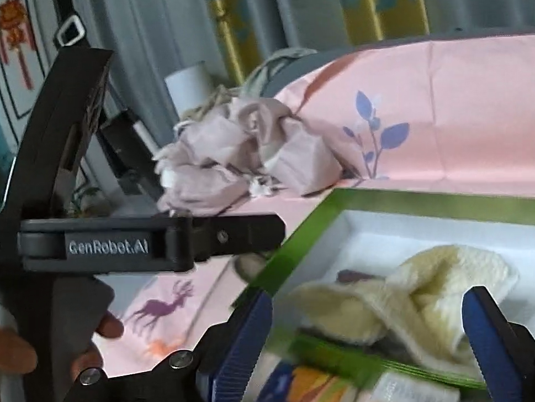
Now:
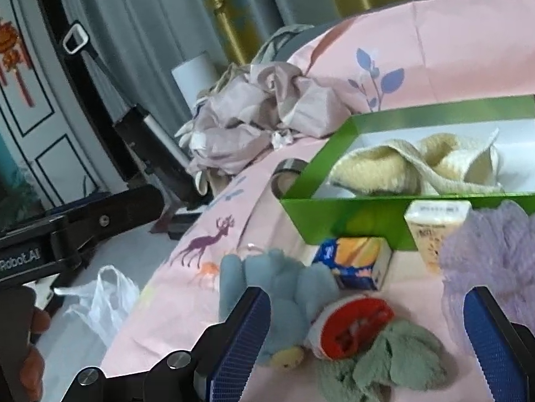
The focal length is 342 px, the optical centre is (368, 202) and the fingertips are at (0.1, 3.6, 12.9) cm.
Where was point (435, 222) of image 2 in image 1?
out of view
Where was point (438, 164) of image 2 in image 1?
[429, 307]
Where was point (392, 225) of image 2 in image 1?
[360, 366]
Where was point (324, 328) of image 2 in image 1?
out of view
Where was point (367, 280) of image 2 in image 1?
out of view
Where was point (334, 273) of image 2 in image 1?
out of view
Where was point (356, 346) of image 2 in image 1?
out of view
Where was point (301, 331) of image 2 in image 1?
out of view
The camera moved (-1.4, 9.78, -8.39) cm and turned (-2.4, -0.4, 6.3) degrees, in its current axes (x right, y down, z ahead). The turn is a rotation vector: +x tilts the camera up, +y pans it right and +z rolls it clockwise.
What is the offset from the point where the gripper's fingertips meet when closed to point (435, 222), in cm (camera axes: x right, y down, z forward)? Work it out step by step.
Same point in image 1: out of view, so can't triangulate
Estimated depth ~ 26.0 cm
Right of the camera = (x - centre x) * depth / focal length = (435 - 368) * 26.0 / 342 = 5.1 cm
Down from the camera = (y - centre y) * depth / focal length = (222 - 202) * 26.0 / 342 = 1.5 cm
From the fingertips = (right, down, depth) - fingertips = (5.1, 1.5, 26.0) - (0.1, 3.6, 12.9) = (5.0, -2.1, 13.1) cm
Is that point where the fingertips would close? no
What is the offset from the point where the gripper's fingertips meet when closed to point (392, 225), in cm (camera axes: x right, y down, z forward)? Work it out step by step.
Same point in image 1: (360, 366)
Lens distortion: too large to triangulate
Estimated depth ~ 32.5 cm
Right of the camera = (x - centre x) * depth / focal length = (392 - 368) * 32.5 / 342 = 2.3 cm
Down from the camera = (y - centre y) * depth / focal length = (225 - 202) * 32.5 / 342 = 2.2 cm
From the fingertips = (right, down, depth) - fingertips = (2.3, 2.2, 32.5) - (0.1, 3.6, 12.9) = (2.2, -1.4, 19.6) cm
Is that point where the fingertips would close? no
